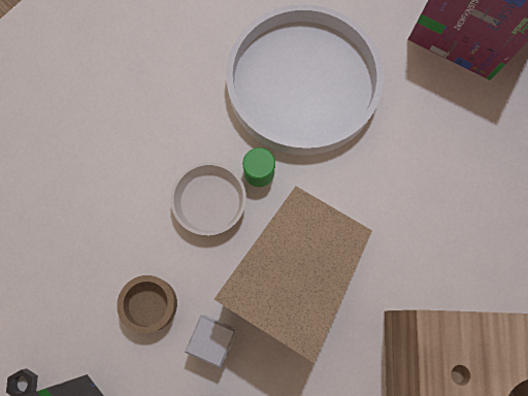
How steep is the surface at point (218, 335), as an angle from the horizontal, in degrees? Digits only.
0
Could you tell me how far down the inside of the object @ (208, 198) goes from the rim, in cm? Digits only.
1.1
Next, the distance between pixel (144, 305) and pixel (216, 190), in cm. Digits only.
9.4
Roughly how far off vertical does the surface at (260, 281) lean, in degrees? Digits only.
55
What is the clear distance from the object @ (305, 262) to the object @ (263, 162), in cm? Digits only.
1.7
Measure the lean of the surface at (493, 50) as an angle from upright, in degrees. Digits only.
0
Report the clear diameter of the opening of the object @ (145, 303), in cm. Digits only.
2.9
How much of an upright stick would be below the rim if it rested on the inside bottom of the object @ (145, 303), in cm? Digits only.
1.2
